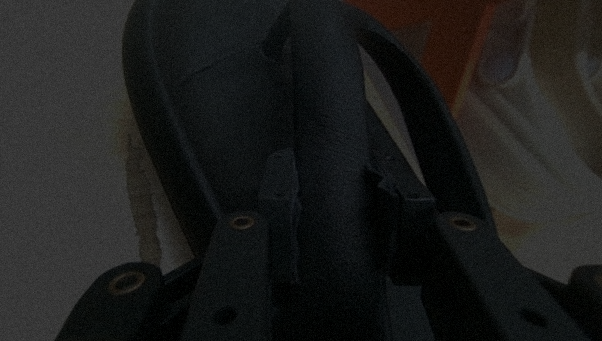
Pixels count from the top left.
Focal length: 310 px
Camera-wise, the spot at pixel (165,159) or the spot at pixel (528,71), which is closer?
spot at pixel (165,159)

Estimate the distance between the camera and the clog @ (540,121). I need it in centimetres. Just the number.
16.7

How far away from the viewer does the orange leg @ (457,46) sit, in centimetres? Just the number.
16.8

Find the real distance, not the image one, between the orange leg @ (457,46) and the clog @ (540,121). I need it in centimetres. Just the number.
6.1

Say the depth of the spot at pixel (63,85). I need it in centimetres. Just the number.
14.4

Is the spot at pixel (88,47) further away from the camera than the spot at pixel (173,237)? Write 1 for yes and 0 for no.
1

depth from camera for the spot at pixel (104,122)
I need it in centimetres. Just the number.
14.4

